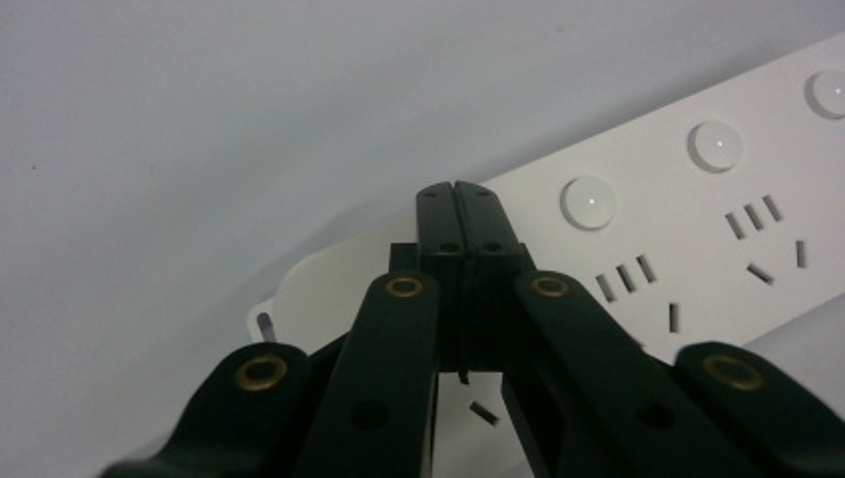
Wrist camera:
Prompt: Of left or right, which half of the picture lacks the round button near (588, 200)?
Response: left

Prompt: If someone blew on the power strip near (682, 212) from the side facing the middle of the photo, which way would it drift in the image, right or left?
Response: right

